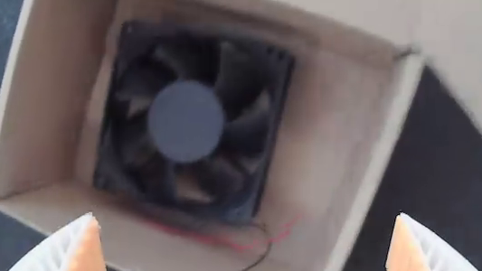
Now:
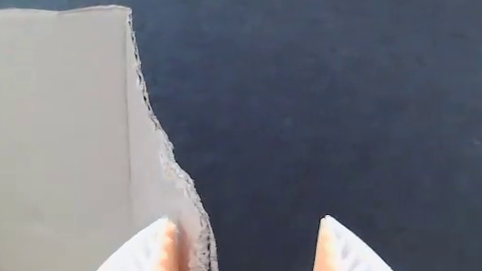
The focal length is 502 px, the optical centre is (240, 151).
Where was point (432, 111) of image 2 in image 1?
out of view
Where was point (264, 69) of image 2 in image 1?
out of view
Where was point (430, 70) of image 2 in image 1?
out of view
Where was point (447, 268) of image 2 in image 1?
out of view
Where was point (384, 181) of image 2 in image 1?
out of view
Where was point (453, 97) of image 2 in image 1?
out of view
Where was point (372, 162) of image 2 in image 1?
out of view
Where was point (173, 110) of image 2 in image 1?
out of view
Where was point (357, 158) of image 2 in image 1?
out of view
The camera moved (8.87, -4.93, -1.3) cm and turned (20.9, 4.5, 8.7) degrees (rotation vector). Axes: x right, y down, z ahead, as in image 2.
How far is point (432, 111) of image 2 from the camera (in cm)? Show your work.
In image 1: out of view, so can't triangulate
Depth ≈ 30.0 cm
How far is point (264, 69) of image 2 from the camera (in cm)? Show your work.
In image 1: out of view, so can't triangulate
Depth ≈ 31.9 cm
